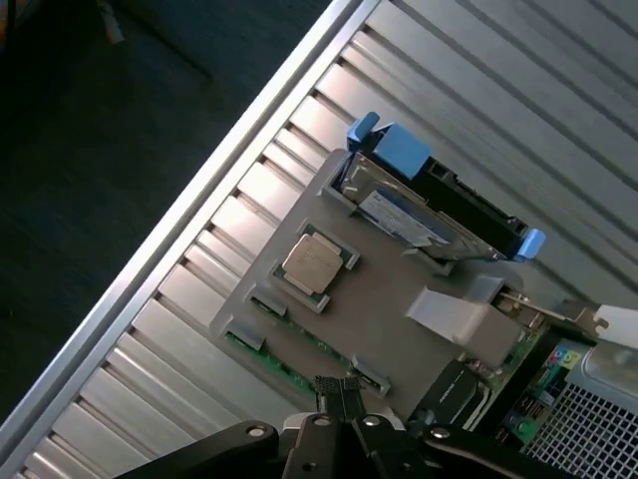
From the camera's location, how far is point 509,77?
0.377 meters

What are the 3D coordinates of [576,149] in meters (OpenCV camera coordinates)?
(0.250, -0.092, 0.376)

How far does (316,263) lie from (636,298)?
309mm

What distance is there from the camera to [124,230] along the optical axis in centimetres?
119.7

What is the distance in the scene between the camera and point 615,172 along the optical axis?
376 millimetres

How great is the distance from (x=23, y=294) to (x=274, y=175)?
120.5 centimetres

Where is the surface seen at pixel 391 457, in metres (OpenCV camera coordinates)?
(0.016, 0.048, 0.087)

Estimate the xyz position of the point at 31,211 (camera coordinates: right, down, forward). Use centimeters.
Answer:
(-88.5, -10.2, 119.8)

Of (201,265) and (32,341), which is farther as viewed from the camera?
(32,341)

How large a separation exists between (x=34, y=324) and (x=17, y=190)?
1.373ft

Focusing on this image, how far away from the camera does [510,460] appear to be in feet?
0.284

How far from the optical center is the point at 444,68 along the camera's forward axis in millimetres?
376

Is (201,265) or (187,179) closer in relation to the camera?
(201,265)

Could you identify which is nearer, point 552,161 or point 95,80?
point 552,161

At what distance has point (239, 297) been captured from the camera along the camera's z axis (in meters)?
0.357

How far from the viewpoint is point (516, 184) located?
373 millimetres

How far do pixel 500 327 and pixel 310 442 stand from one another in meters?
0.168

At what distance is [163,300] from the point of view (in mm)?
365

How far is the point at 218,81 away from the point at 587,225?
1.139 m

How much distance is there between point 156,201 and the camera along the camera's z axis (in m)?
1.203

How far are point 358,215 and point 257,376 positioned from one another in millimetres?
175
